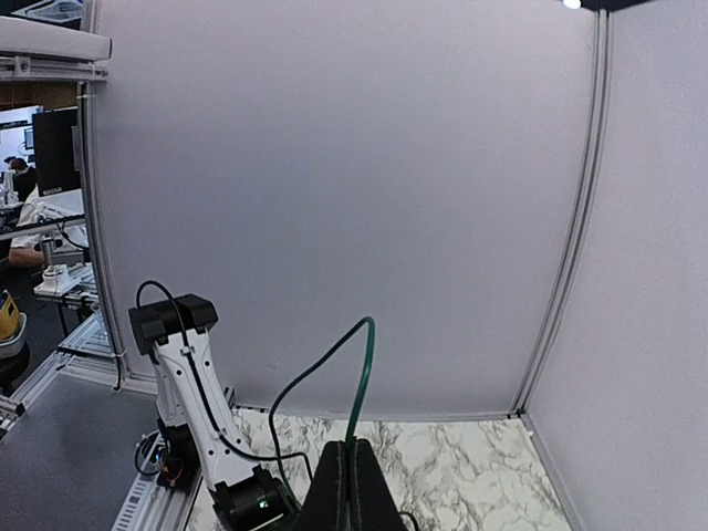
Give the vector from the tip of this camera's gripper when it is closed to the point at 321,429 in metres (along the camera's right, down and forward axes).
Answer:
(-0.053, 0.314, 0.688)

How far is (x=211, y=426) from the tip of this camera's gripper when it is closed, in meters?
0.33

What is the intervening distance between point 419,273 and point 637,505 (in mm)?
609

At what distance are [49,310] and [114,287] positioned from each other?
2436 millimetres

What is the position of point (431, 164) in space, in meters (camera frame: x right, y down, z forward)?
(0.161, -0.182, 0.679)

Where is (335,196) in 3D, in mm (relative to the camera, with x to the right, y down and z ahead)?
(-17, -122, 701)

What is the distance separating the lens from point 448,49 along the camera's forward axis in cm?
59.8

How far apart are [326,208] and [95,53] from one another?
52.2 cm

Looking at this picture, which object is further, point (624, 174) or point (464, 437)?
point (464, 437)

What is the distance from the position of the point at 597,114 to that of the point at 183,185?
0.85 metres

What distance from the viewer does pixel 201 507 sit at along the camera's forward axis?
0.55 metres

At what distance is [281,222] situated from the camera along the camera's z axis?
2.365ft

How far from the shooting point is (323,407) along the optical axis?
0.89 m

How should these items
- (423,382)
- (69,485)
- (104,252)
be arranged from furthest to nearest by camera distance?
(423,382) → (104,252) → (69,485)

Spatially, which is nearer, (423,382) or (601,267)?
(601,267)

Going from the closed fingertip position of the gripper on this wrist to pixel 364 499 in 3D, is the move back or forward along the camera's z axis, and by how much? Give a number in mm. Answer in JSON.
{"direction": "back", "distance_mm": 27}

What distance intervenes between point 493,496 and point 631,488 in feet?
0.89

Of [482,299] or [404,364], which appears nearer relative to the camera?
[482,299]

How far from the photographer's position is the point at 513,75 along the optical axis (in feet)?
2.01

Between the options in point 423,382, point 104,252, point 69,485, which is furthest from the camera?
point 423,382

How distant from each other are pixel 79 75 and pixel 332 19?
47.9 cm

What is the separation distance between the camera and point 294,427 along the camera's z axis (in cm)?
78.0

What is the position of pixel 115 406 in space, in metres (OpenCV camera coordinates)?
(-0.542, 0.340, 0.747)

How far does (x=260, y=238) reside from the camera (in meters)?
0.73

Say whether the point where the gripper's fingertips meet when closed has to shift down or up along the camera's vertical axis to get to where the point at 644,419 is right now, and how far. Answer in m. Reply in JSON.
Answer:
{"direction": "down", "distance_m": 0.204}

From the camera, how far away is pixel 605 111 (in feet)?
1.99

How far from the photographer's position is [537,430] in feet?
2.57
